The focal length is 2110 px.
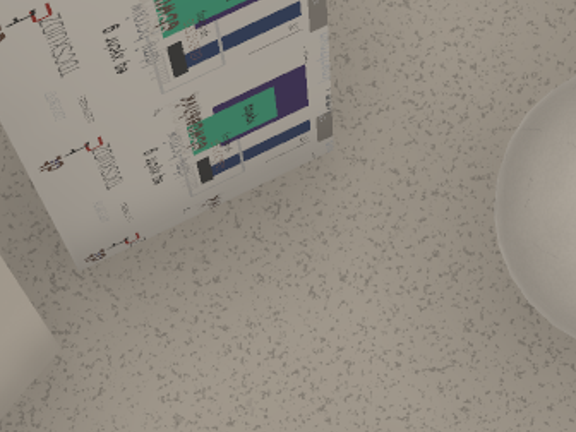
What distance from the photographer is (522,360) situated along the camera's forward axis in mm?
497

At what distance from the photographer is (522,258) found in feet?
1.504

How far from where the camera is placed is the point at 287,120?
475mm

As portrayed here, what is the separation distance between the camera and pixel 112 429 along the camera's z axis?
0.496m

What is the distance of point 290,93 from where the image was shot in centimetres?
45.9

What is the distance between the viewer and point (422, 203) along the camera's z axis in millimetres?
508

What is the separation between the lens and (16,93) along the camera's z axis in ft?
1.276

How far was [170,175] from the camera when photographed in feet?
1.550

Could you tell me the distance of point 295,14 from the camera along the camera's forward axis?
41.8 cm
